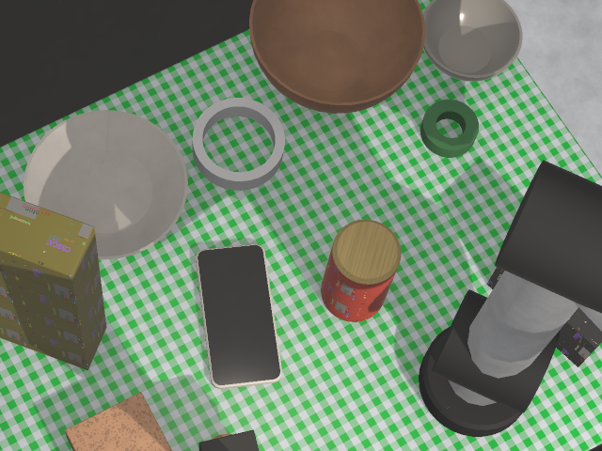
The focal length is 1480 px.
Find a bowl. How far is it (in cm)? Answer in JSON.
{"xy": [471, 38], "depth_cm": 163.7}
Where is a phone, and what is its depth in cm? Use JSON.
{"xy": [238, 317], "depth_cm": 148.8}
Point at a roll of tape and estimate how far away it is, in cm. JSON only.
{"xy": [453, 114], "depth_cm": 158.8}
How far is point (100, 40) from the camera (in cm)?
212.7
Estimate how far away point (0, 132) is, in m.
2.206
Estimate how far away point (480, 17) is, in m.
1.636
